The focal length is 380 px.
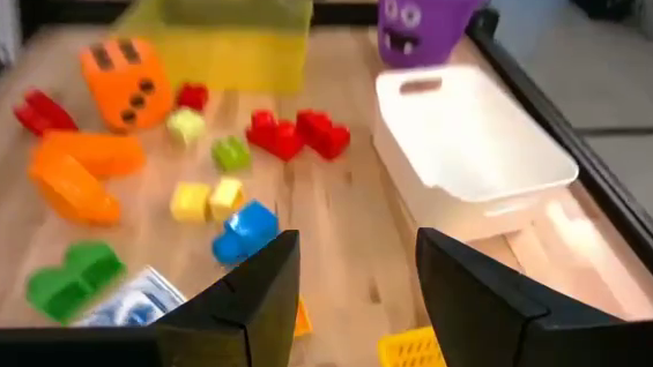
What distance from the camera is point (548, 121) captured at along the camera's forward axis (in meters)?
0.504

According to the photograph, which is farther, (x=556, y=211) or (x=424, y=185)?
(x=556, y=211)

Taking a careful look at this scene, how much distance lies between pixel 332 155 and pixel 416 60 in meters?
0.231

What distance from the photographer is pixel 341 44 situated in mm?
637

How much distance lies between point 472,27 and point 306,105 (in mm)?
381

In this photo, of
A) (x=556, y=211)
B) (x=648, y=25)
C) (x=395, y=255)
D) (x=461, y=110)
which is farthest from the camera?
(x=648, y=25)

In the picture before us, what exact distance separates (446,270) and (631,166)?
2.263 m

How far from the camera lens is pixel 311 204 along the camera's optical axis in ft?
1.301

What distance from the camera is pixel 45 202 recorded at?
14.79 inches

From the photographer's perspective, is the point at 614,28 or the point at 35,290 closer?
the point at 35,290

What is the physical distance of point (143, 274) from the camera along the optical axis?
0.313 metres

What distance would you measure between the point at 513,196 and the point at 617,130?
221.5 cm

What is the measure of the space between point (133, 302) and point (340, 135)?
0.856 ft

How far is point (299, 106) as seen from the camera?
0.510 m

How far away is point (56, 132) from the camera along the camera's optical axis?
40.0 centimetres

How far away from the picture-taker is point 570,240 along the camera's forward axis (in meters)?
0.386

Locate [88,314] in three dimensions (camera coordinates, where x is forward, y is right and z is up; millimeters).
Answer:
(303, -193, -106)

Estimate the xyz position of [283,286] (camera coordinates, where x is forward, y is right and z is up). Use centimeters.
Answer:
(8.1, -0.9, -2.2)

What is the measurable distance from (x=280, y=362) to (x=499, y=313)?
0.154 feet

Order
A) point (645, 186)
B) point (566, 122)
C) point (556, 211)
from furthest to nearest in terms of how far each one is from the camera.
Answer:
point (645, 186)
point (566, 122)
point (556, 211)

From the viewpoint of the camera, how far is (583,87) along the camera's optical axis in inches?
89.58

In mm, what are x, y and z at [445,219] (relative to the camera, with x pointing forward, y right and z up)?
(337, 107, -33)

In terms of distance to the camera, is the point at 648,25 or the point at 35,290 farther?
the point at 648,25
